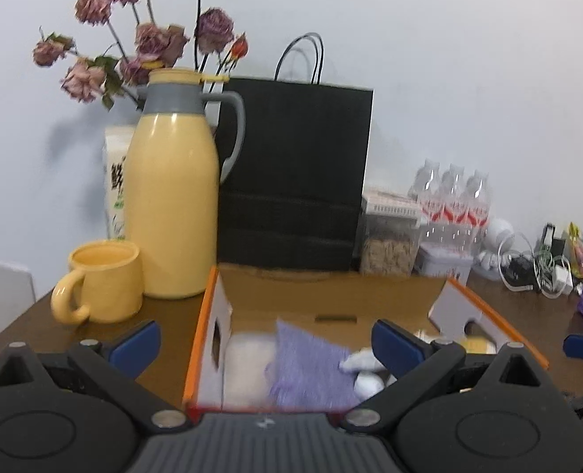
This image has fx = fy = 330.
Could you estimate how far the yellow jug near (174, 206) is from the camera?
The yellow jug near (174, 206) sits about 16.1 inches away.
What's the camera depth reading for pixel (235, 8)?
Somewhere near 21.5 inches.
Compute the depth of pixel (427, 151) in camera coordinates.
The camera is 25.3 inches from pixel (427, 151).
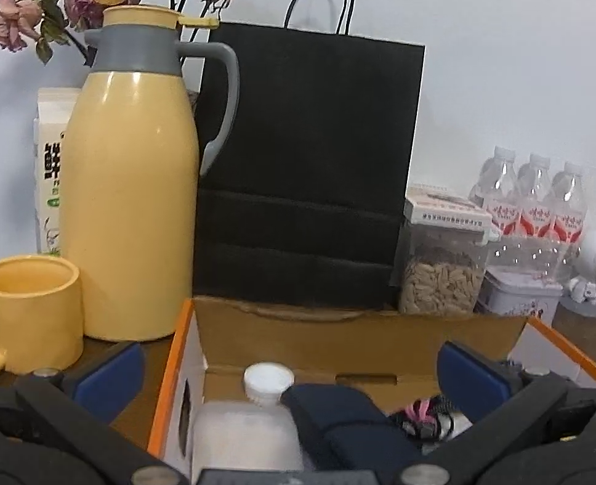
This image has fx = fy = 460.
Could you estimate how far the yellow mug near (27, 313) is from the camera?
The yellow mug near (27, 313) sits about 12.4 inches away.
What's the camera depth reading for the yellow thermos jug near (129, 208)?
Somewhere near 15.1 inches.
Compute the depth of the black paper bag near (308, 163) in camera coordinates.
The camera is 20.7 inches from the black paper bag near (308, 163).
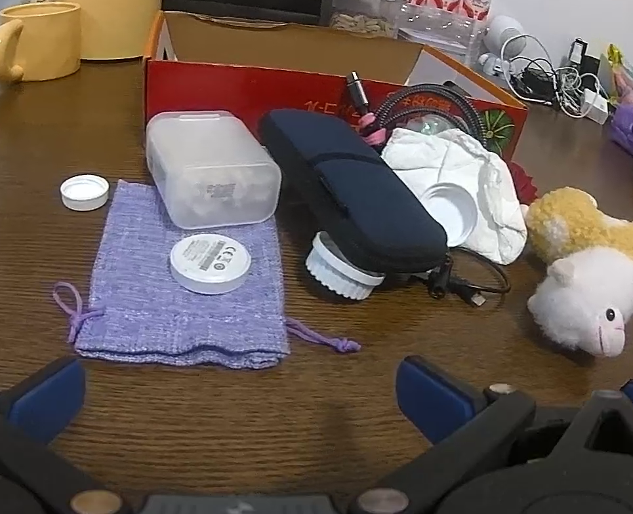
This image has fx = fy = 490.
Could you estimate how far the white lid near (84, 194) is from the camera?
The white lid near (84, 194) sits about 10.5 inches away.
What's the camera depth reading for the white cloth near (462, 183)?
Somewhere near 12.8 inches.
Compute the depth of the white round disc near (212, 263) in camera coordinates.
The camera is 9.4 inches from the white round disc near (212, 263).
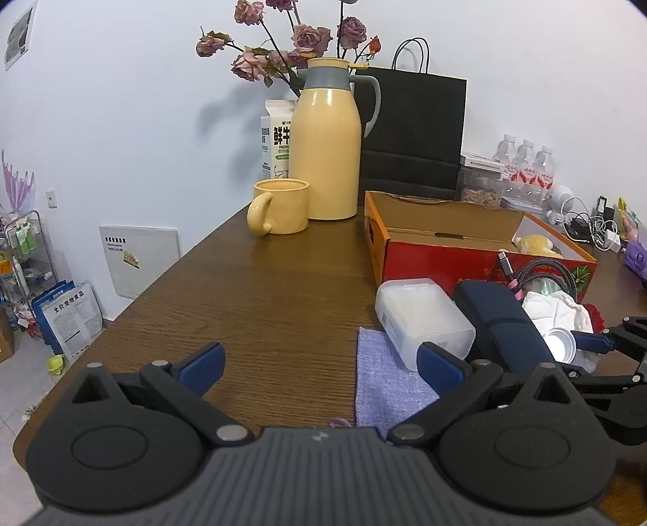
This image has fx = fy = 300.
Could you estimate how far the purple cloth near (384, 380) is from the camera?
The purple cloth near (384, 380) sits about 8.8 inches away.
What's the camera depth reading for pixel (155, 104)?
Somewhere near 29.3 inches.
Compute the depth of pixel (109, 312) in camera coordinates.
The camera is 47.4 inches from pixel (109, 312).
